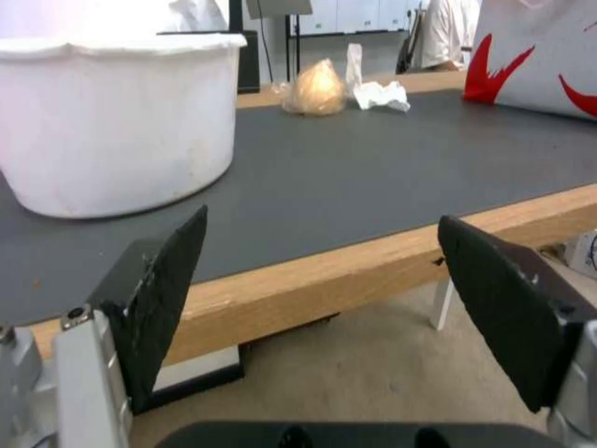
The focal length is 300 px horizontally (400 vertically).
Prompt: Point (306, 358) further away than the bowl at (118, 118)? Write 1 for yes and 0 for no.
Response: 1

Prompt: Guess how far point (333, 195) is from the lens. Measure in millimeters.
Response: ~268 mm.

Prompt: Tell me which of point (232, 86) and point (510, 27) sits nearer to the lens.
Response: Point (232, 86).

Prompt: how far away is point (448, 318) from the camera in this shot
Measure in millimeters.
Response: ~1317 mm.

